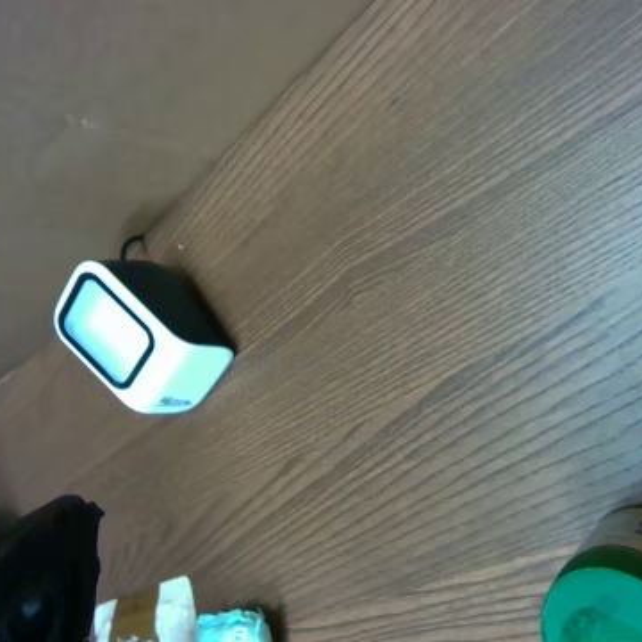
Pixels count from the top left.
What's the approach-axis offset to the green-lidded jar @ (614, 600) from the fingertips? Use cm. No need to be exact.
~10 cm

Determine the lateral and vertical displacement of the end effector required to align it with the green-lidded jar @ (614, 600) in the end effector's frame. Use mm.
Right 90 mm; down 138 mm

